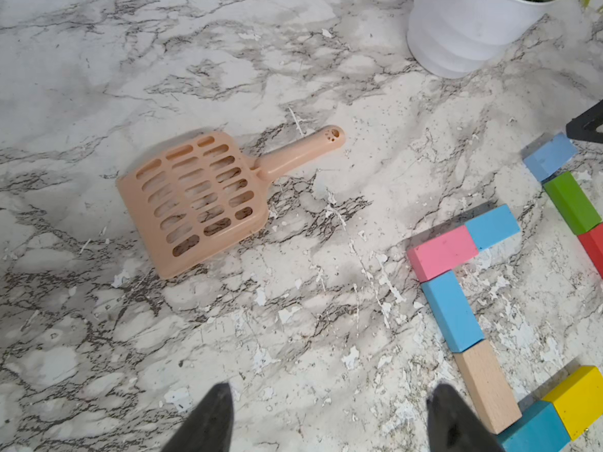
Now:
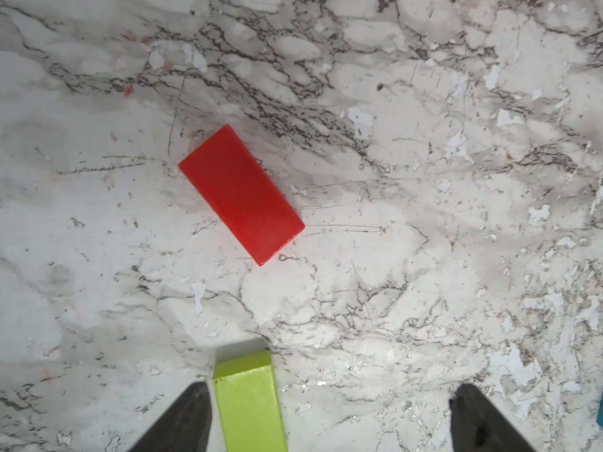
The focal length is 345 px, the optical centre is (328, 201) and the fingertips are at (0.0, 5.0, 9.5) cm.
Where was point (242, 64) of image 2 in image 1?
[63, 428]
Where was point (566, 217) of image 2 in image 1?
[372, 343]
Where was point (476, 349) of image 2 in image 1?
out of view
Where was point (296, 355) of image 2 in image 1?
out of view
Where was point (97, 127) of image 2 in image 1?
out of view
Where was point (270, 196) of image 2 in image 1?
out of view
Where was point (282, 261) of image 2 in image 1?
out of view
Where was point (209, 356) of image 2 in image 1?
out of view
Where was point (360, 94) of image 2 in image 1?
[168, 379]
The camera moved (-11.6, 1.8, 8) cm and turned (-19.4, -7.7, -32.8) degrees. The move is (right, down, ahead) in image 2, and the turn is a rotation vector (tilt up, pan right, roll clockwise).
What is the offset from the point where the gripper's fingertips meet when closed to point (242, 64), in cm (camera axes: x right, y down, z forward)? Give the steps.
In image 1: (63, 428)
Lens distortion: small
With the camera's turn undone = (63, 428) rotated by (19.4, 7.7, 32.8) degrees = (109, 148)
Shift in x = 109 − 242 = -133 px
Pixels from centre = 109 − 328 = -219 px
Depth = (focal length × move right − pixels from centre × move ahead) / shift = (345 × (-11.6) − (-219) × 8) / (-133) = (-4002 − (-1752)) / (-133) = -2250 / (-133) = 16.9 cm
Right of the camera ≈ -4.2 cm
Down from the camera ≈ -6.3 cm
From the fingertips = (right, down, depth) − fingertips = (-4.2, -6.3, 16.9) − (0.0, 5.0, 9.5) = (-4.2, -11.3, 7.4) cm
Between the fingers? no
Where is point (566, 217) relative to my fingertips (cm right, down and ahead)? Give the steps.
In image 1: (372, 343)
Lens distortion: small
With the camera's turn undone = (372, 343) rotated by (19.4, 7.7, 32.8) degrees = (365, 239)
Shift in x = 365 − 566 = -201 px
Pixels from centre = 365 − 328 = 37 px
Depth = (focal length × move right − pixels from centre × move ahead) / shift = (345 × (-11.6) − 37 × 8) / (-201) = (-4002 − 296) / (-201) = -4298 / (-201) = 21.4 cm
Right of the camera = (x − centre x) × depth / focal length = (566 − 328) × 21.4 / 345 = 14.8 cm
Down from the camera = (y − centre y) × depth / focal length = (217 − 201) × 21.4 / 345 = 1.0 cm
From the fingertips = (right, down, depth) − fingertips = (14.8, 1.0, 21.4) − (0.0, 5.0, 9.5) = (14.8, -4.0, 11.9) cm
Between the fingers? no
